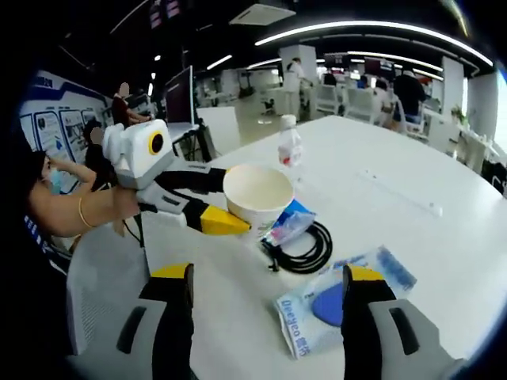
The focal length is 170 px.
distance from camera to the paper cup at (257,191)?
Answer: roughly 0.180 meters
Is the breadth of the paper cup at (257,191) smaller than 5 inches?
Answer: yes
